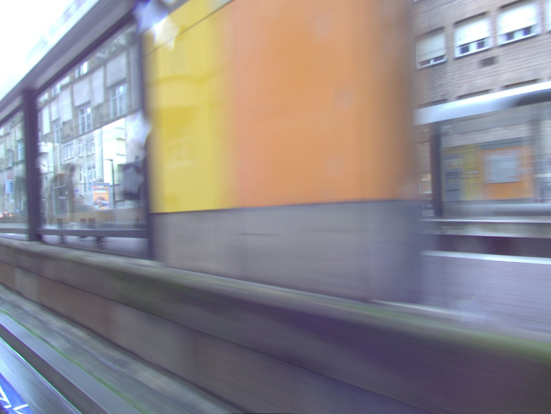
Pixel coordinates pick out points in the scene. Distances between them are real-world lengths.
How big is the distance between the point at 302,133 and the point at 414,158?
0.56 metres

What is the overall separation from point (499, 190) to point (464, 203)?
140 millimetres

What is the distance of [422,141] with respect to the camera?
1.52 meters

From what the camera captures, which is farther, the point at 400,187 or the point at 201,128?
the point at 201,128

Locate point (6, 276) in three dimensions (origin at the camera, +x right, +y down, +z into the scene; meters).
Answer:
(-4.76, 1.19, 5.95)

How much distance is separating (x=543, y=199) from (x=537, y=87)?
0.42 meters

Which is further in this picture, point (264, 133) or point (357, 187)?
point (264, 133)

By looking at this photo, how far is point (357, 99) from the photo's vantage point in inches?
62.7

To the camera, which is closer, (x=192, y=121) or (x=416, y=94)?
(x=416, y=94)

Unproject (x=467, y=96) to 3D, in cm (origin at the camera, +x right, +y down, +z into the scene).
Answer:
(82, -46, 149)

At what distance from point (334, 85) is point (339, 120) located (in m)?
0.17

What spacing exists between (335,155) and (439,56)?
63 centimetres

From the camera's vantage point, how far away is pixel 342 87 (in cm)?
162

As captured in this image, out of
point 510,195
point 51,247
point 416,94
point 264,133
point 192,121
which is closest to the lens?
point 510,195

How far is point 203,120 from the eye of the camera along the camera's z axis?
7.55 ft

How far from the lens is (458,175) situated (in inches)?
56.5

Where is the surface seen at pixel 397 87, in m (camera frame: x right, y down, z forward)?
(0.57, -0.54, 1.62)

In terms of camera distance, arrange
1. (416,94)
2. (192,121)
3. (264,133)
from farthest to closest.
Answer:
1. (192,121)
2. (264,133)
3. (416,94)

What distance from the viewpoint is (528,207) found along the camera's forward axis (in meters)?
1.35

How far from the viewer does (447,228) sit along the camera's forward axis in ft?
4.91

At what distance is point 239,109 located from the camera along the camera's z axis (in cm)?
197

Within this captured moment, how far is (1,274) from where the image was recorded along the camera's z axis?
6.13m

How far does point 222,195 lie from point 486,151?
1.57 meters
